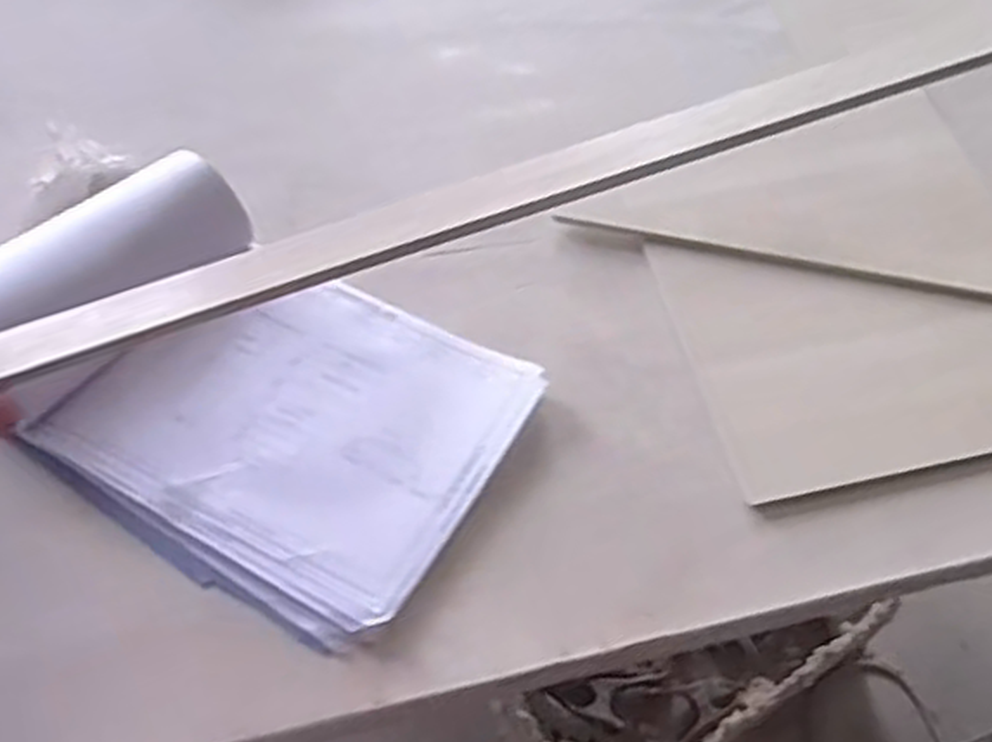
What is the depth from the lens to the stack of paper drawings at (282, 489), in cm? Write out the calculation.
Edges: (59, 402), (396, 616)
Real span across the view ≈ 27.8 cm
Span in pixels = √((396 - 59)² + (616 - 402)²) = 399 px
Focal length ≈ 980 px
Depth = focal length · real span / span in pixels = 980 · 27.8 / 399 = 68.3 cm
